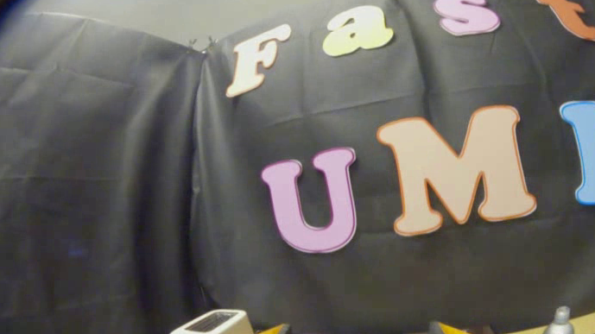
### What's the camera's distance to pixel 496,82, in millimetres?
540

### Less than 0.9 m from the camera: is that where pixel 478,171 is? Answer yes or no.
Yes.

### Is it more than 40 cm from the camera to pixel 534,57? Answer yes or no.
Yes.

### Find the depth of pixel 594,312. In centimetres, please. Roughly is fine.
31

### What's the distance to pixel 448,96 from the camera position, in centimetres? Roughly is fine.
59

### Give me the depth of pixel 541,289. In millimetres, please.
411

